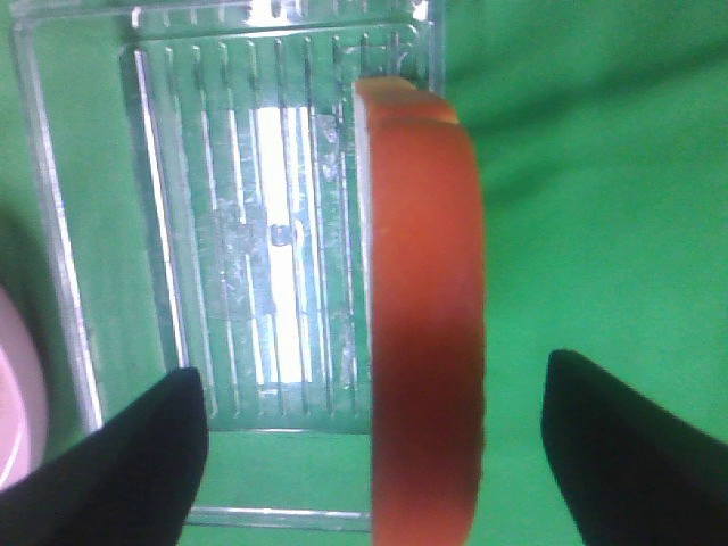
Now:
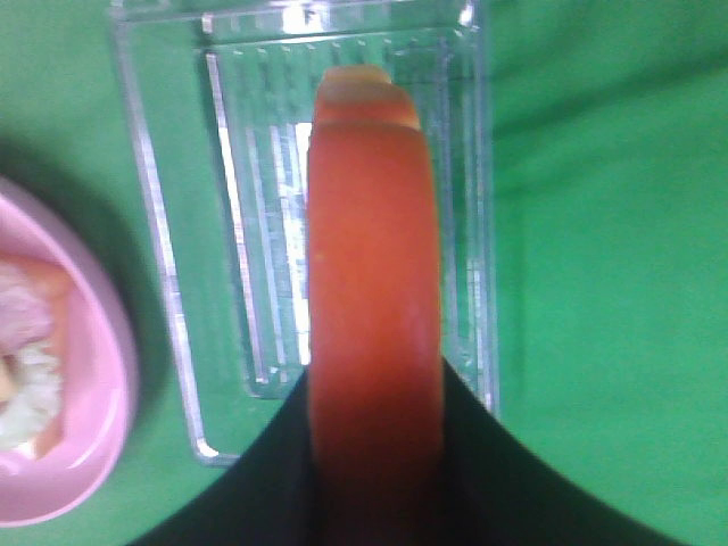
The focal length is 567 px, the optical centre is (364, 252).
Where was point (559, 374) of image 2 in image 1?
[517, 393]
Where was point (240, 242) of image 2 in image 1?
[167, 259]
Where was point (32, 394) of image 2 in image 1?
out of view
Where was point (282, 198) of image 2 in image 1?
[215, 211]
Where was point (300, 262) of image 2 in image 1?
[236, 278]
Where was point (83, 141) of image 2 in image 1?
out of view
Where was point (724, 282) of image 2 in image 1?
[687, 295]
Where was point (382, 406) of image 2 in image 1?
moved
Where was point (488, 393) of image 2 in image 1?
hidden
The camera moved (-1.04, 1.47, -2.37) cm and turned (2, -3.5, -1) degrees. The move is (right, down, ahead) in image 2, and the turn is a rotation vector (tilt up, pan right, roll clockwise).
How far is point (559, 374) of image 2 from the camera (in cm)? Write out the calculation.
Match in image 1: (517, 393)
Lens distortion: small
Corrected for the turn = (517, 393) rotated by (-2, 3.5, 1) degrees = (554, 420)
Shift in y = 420 - 374 = 46 px
Pixels from centre = 420 - 252 = 168 px
Depth = (focal length * move down - pixels from centre * move ahead) / shift = (567 * 1.47 - 168 * (-2.37)) / 46 = (833.49 - (-398.16)) / 46 = 1231.65 / 46 = 26.8 cm
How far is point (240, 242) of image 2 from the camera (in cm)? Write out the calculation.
Match in image 1: (167, 259)
Lens distortion: small
Corrected for the turn = (167, 259) rotated by (-2, 3.5, 1) degrees = (205, 275)
Shift in x = 205 - 240 = -35 px
Pixels from centre = 205 - 364 = -159 px
Depth = (focal length * move right - pixels from centre * move ahead) / shift = (567 * (-1.04) - (-159) * (-2.37)) / (-35) = (-589.68 - 376.83) / (-35) = -966.51 / (-35) = 27.6 cm
